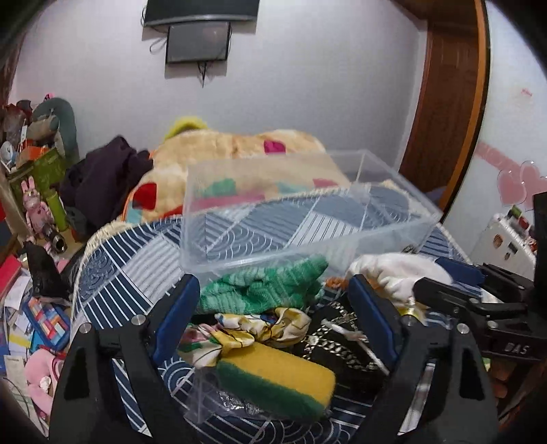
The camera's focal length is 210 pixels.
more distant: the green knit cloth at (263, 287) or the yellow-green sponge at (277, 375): the green knit cloth
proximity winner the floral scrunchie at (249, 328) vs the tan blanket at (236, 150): the floral scrunchie
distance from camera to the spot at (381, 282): 13.2 cm
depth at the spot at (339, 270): 17.9 cm
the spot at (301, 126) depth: 153.1 cm
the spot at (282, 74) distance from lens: 122.3 cm
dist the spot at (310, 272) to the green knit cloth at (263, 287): 3.1 cm
